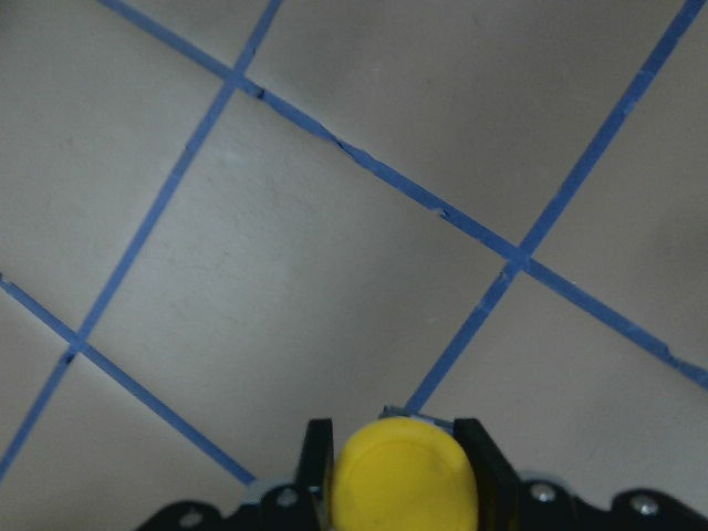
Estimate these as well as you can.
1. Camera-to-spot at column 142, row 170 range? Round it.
39 cm
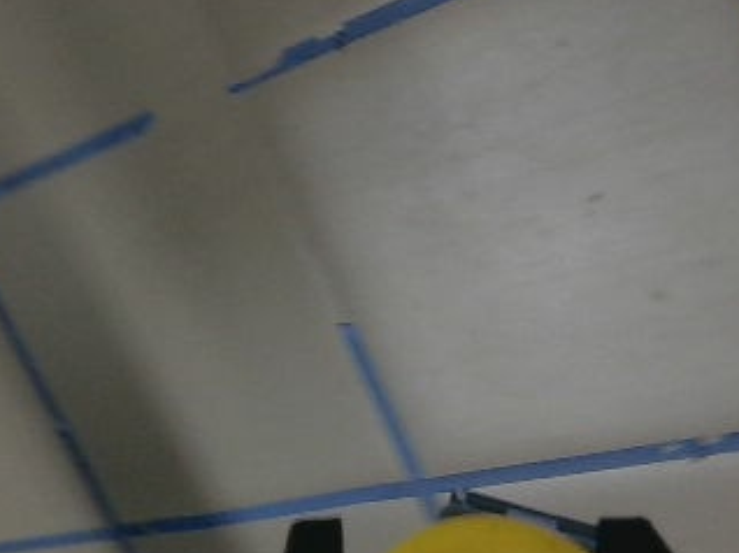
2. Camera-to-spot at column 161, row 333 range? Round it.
63 cm
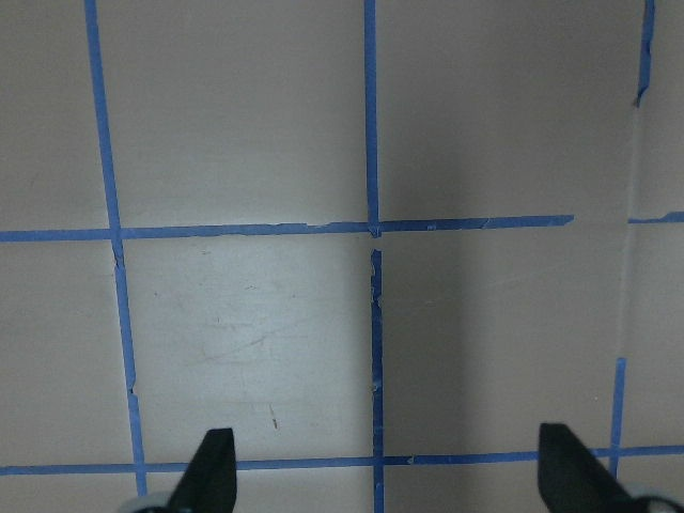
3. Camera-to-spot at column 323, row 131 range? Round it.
45 cm
